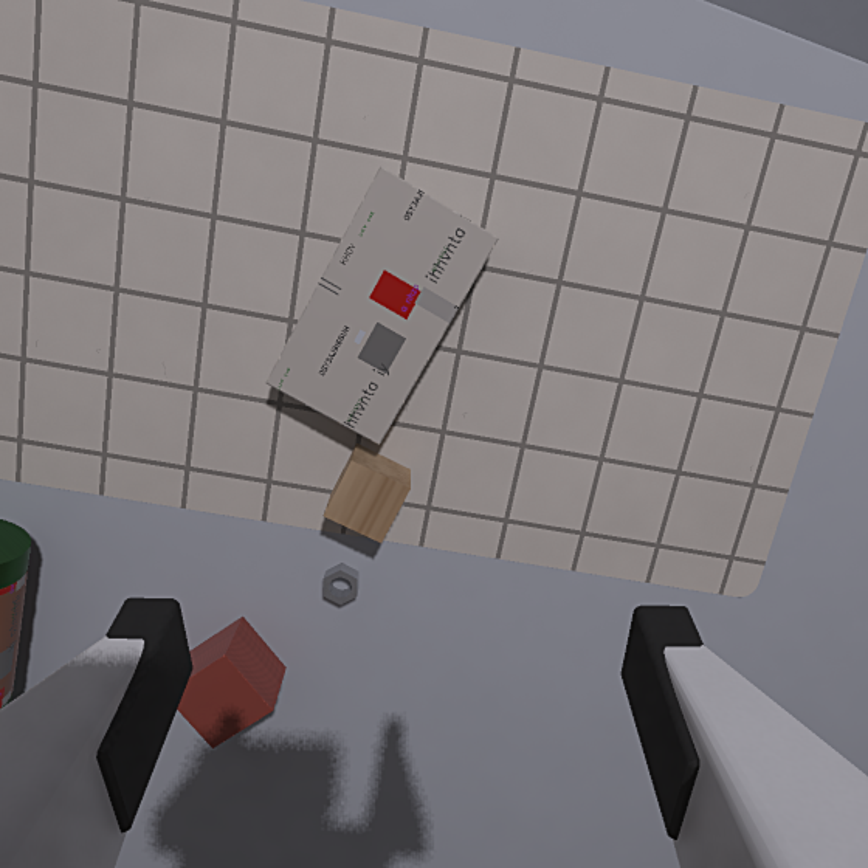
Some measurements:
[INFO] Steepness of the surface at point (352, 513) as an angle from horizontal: 0°
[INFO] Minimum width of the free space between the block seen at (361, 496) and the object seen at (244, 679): 9.3 centimeters
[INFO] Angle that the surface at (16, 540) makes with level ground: 90°
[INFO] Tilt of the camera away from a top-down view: 15°
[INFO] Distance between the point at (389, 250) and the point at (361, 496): 12.5 centimeters
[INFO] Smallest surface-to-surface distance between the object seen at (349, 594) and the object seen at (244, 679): 5.0 centimeters
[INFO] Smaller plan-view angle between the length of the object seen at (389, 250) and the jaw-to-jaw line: 61°
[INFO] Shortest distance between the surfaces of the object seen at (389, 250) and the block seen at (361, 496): 1.1 centimeters
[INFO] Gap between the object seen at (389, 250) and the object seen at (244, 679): 13.8 centimeters
